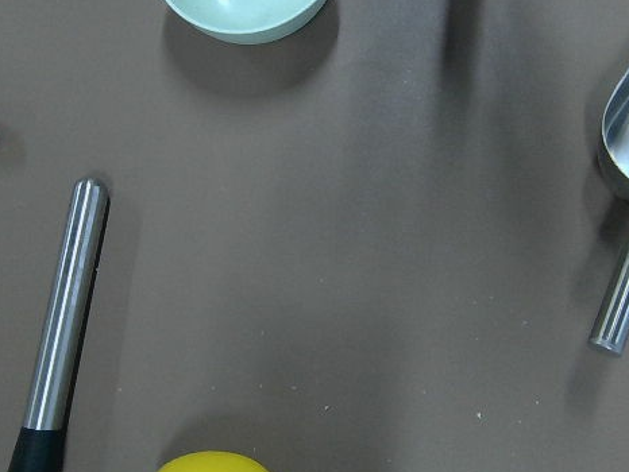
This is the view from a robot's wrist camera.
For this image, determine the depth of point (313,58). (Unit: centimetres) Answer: 45.5 cm from the camera.
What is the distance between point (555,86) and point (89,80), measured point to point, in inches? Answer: That's roughly 13.5 in.
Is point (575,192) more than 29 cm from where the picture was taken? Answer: yes
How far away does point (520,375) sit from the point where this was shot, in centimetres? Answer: Approximately 40.0 cm.
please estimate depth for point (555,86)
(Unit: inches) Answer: The camera is 16.9 in from point (555,86).
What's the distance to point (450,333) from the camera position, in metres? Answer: About 0.409 m.
